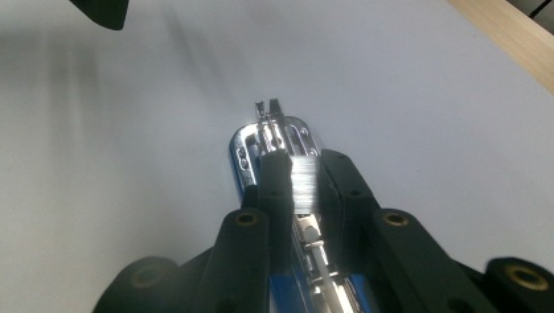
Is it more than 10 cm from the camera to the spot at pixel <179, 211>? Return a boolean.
true
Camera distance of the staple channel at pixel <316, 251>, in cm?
approximately 13.3 cm
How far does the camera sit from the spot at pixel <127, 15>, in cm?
approximately 29.1 cm
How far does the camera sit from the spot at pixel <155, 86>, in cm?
approximately 23.7 cm
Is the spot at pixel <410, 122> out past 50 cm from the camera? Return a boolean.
false
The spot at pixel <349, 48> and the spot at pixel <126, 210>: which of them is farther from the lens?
the spot at pixel <349, 48>
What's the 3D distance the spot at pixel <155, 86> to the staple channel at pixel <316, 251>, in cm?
approximately 18.8 cm
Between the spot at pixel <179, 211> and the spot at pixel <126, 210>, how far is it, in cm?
approximately 3.4 cm
